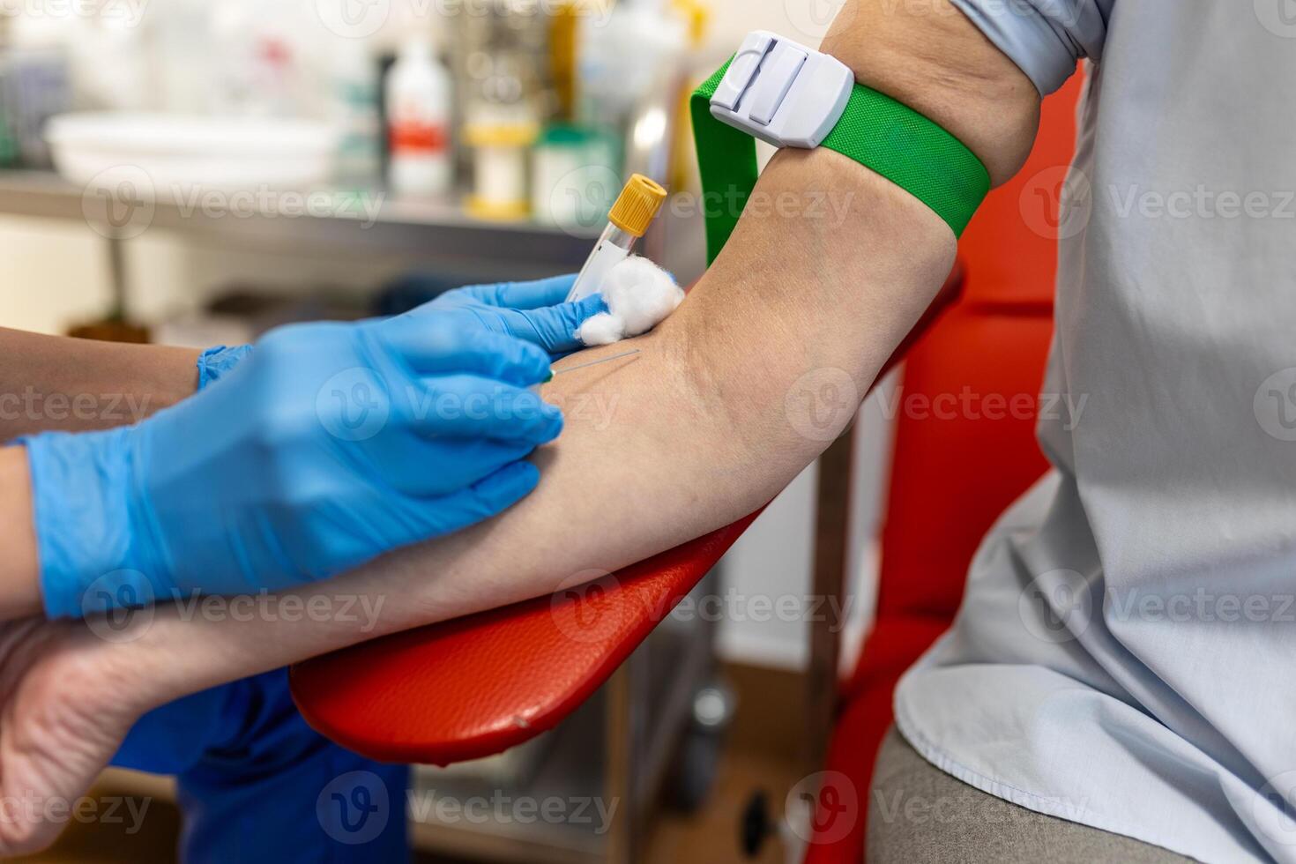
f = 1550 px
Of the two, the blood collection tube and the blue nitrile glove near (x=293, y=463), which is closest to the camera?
the blue nitrile glove

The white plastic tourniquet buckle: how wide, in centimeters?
about 4.1cm

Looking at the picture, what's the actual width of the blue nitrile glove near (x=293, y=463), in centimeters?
about 8.0cm

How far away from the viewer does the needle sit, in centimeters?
about 61.5cm

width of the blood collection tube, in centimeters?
about 1.3cm

